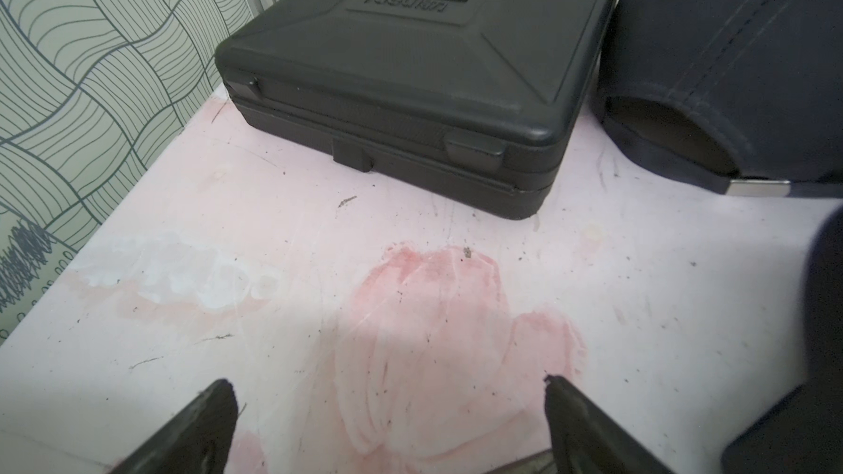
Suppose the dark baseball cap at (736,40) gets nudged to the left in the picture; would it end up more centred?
yes
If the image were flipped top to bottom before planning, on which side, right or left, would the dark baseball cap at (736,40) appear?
right
